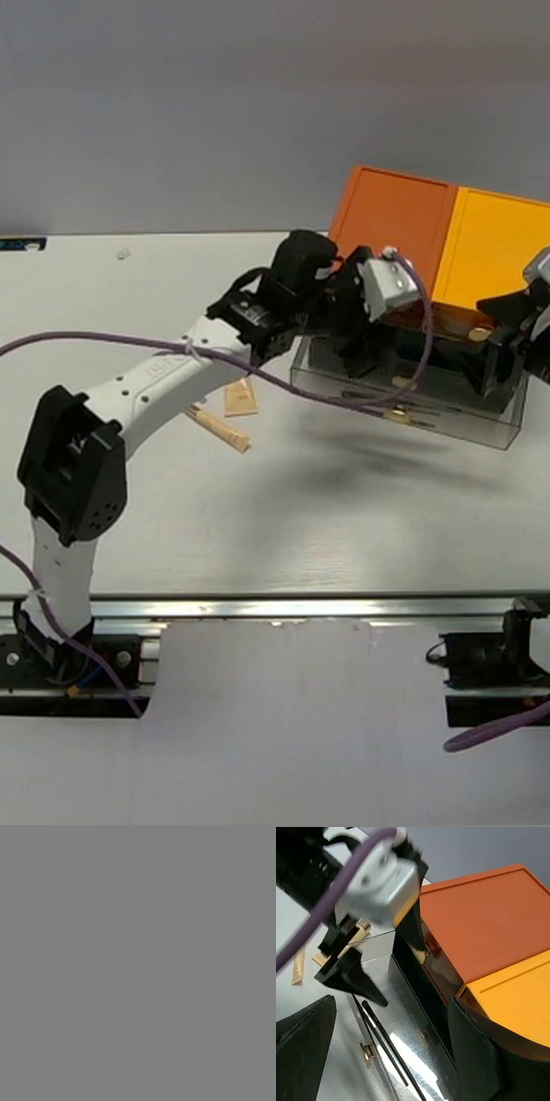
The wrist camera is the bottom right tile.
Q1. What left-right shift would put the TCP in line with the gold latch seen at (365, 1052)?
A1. left by 4.4 centimetres

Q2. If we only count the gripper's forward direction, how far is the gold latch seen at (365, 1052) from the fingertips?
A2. roughly 5.6 centimetres

